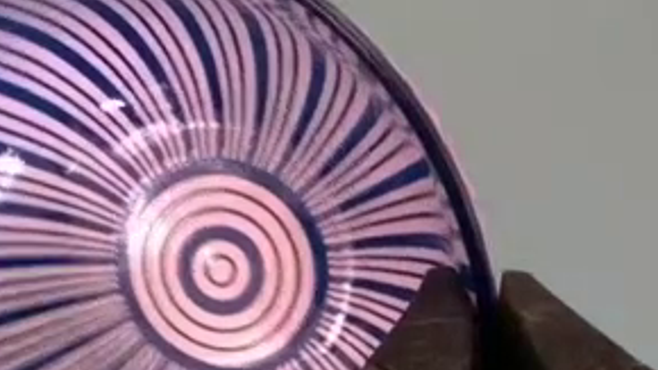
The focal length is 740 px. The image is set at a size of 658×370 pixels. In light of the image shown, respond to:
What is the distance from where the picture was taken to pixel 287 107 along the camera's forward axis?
136 mm

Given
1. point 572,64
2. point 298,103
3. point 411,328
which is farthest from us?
point 572,64

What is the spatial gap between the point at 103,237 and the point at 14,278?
17 mm

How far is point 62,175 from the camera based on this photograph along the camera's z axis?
0.468 ft

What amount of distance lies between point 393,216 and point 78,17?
2.60 inches

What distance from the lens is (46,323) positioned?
0.143 metres

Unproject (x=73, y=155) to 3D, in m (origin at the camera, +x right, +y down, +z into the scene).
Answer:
(-0.047, -0.006, 0.142)

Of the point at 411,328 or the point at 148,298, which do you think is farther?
the point at 148,298

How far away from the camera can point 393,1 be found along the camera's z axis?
0.869ft

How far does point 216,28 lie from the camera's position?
13.4 cm

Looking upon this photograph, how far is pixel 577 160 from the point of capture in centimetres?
23.3

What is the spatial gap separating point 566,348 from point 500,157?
0.167 m

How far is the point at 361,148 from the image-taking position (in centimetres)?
13.4

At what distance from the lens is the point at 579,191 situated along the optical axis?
0.752ft

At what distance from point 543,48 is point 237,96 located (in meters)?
0.146

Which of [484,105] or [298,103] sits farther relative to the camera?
[484,105]

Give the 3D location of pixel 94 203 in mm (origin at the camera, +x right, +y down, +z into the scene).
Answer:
(-44, 3, 145)

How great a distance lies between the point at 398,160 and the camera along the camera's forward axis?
132mm

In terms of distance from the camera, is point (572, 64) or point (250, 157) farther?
point (572, 64)

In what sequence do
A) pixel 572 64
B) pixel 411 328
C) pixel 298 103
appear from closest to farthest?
1. pixel 411 328
2. pixel 298 103
3. pixel 572 64

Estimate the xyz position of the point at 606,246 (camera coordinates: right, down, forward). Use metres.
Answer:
(0.088, 0.019, 0.223)

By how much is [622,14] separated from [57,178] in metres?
0.194
